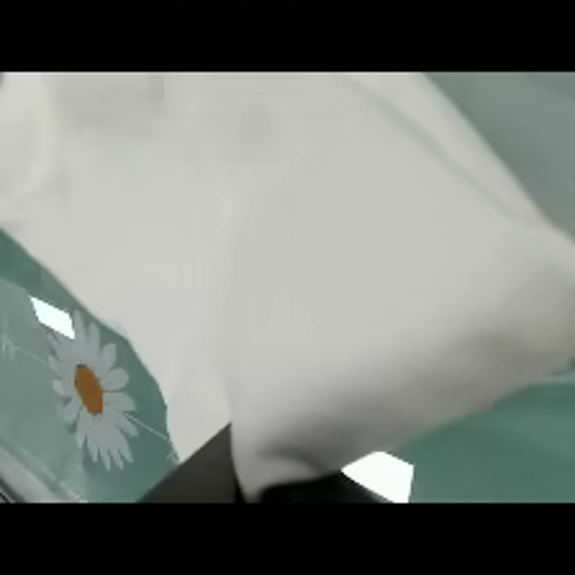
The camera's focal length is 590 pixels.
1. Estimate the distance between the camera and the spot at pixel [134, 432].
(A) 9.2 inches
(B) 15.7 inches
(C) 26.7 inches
B
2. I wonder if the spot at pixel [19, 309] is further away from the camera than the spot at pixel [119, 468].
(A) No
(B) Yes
B
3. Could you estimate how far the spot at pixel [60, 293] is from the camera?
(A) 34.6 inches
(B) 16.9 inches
B
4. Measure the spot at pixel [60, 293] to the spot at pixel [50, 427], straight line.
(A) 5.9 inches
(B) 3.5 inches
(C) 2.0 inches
A
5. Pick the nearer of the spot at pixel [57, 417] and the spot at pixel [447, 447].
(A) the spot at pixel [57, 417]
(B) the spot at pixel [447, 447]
B
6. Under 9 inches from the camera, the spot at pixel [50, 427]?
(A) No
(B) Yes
A
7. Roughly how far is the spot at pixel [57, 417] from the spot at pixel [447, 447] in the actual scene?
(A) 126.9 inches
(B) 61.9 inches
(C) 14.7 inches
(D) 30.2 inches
C
